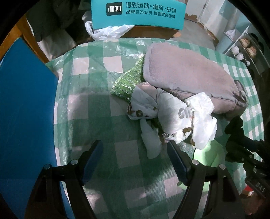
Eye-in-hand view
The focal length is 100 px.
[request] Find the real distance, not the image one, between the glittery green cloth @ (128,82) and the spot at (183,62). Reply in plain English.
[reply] Around 0.088 m, point to point.
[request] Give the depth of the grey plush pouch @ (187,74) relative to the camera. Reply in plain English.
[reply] 0.120 m.
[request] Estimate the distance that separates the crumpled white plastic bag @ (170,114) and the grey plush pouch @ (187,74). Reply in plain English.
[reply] Best guess: 0.070 m.
